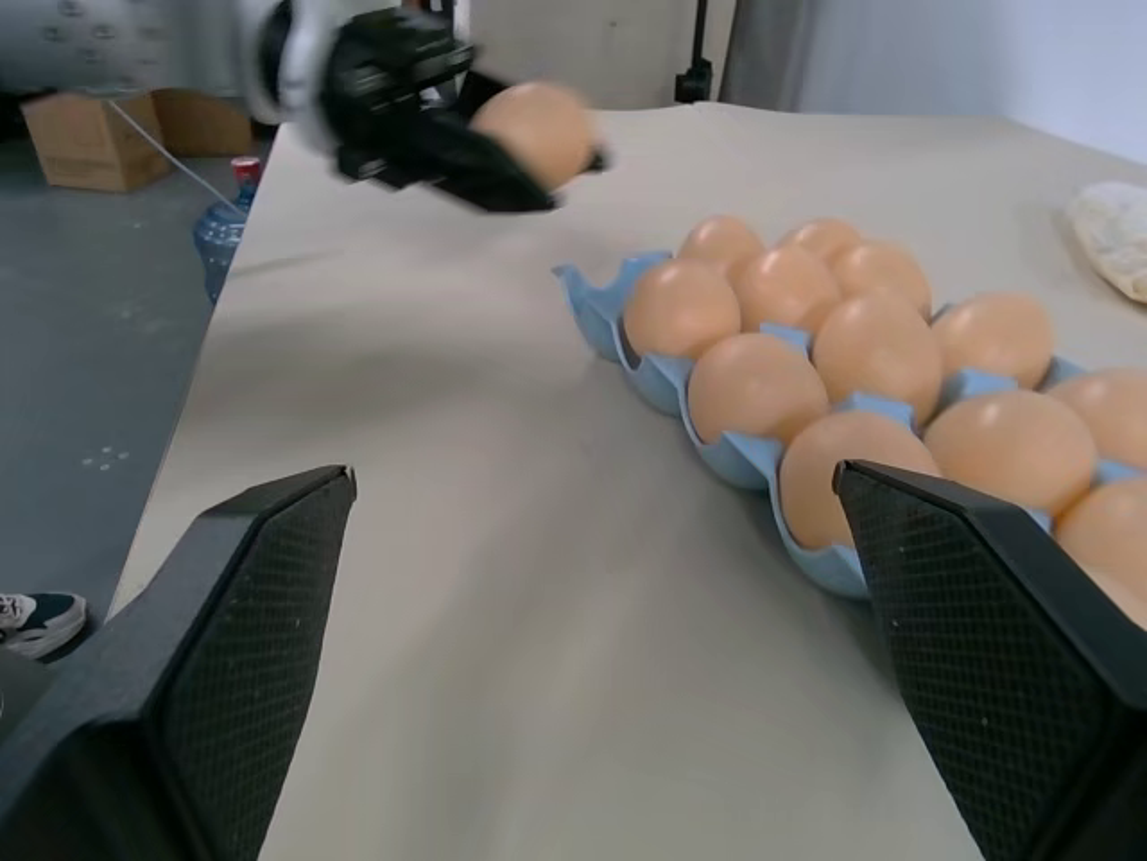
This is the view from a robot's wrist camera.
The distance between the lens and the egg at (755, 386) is eight inches.
